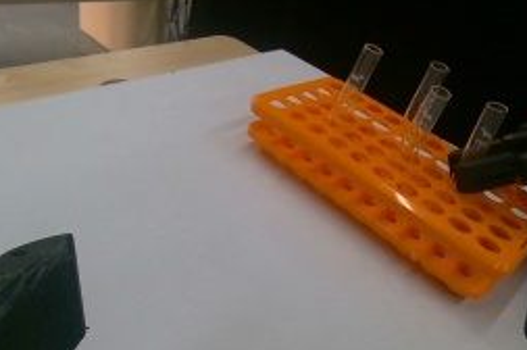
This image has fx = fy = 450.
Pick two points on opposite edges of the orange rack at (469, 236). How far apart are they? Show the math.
Actual size ≈ 24.1 cm
Opposite edges: (284, 88), (520, 262)
Apparent size = √((520 − 284)² + (262 − 88)²) = 293 px
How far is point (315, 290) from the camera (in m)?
0.303
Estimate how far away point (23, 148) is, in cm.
34.0
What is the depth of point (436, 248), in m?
0.328
